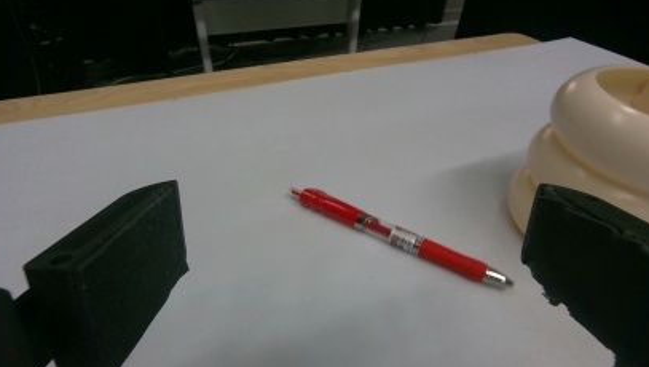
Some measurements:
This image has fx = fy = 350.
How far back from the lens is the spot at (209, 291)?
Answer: In this image, the depth of the spot at (209, 291) is roughly 7.6 inches.
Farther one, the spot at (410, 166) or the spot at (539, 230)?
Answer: Between the spot at (410, 166) and the spot at (539, 230), the more distant from the lens is the spot at (410, 166).
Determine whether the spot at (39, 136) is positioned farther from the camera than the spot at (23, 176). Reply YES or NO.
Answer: YES
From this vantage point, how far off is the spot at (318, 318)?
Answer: Looking through the camera, the spot at (318, 318) is about 7.2 inches away.
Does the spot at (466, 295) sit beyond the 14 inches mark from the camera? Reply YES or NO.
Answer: NO
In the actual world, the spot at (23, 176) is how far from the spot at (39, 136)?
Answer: A straight line from the spot at (23, 176) to the spot at (39, 136) would be 2.3 inches long.
